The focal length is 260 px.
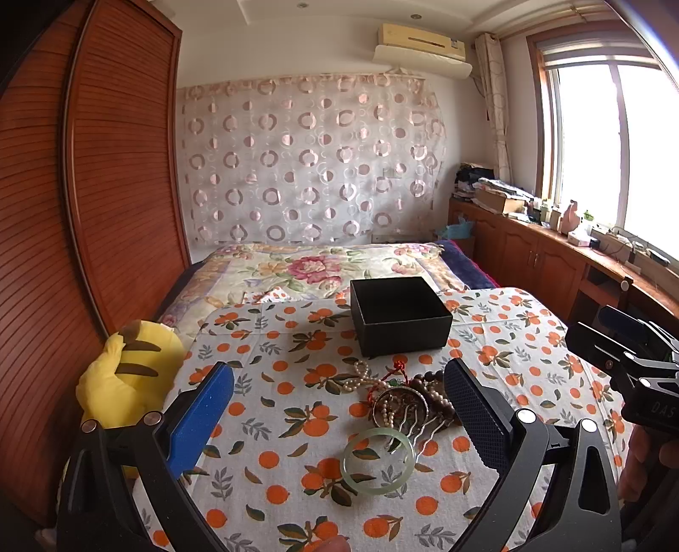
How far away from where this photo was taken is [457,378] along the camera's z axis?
0.320 feet

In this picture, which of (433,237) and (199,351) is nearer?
(199,351)

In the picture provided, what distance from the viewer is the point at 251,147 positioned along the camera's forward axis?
1.834 metres

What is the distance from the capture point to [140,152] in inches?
28.45

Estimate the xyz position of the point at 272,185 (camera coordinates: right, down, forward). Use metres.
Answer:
(-0.555, -0.862, 2.007)

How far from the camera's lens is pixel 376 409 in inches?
10.56

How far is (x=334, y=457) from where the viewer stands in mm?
221

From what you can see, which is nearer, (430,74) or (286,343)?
(286,343)

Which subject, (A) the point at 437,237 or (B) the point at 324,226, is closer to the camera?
(A) the point at 437,237

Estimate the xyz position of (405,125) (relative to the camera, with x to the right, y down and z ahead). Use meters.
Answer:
(0.565, -1.398, 1.869)

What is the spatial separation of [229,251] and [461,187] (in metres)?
2.010

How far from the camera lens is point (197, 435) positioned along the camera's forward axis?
7.1 centimetres

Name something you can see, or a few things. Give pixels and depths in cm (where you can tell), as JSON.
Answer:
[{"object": "pearl strand", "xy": [365, 376]}, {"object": "pale green jade bangle", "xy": [378, 461]}, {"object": "floral quilt", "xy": [318, 266], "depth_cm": 131.2}, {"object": "brown wardrobe", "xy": [85, 191]}, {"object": "orange-print cloth", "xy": [297, 488], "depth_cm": 18.8}, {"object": "metal hair comb", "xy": [432, 435], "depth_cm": 23.3}]

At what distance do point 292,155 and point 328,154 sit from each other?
0.296m

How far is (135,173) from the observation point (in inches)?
28.45

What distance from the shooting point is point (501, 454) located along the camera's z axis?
0.184ft

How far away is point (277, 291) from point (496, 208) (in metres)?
1.647

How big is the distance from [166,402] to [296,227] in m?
2.059
